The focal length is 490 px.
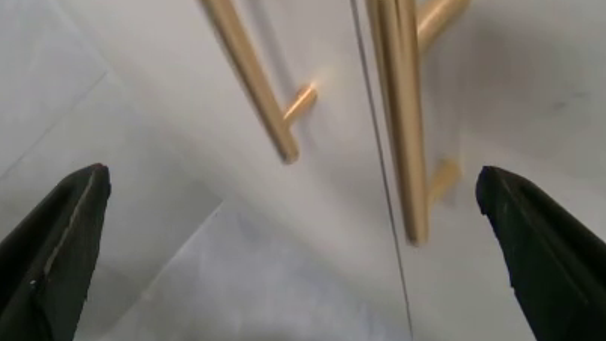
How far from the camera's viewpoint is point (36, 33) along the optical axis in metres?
0.517

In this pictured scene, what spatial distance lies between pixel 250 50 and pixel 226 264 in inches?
27.42

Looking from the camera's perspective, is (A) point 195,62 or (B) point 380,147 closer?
(B) point 380,147

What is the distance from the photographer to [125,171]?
0.696m

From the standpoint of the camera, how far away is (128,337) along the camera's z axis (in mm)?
841

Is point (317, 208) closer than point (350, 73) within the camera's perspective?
No

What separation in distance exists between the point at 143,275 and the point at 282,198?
44.3 cm

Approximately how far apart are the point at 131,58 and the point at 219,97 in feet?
0.478

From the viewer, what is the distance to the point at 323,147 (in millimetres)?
295

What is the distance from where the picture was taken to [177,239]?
85.2cm

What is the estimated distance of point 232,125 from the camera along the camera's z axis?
40.3cm

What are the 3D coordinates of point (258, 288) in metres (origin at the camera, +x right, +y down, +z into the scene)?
(-0.076, 0.198, 0.817)

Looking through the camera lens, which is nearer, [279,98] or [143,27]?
[279,98]

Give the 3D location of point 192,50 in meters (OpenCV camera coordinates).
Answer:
(-0.076, -0.082, 0.333)

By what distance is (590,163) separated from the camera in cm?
14.2

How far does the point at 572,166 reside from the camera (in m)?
0.148

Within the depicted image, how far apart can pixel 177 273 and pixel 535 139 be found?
79.5 centimetres
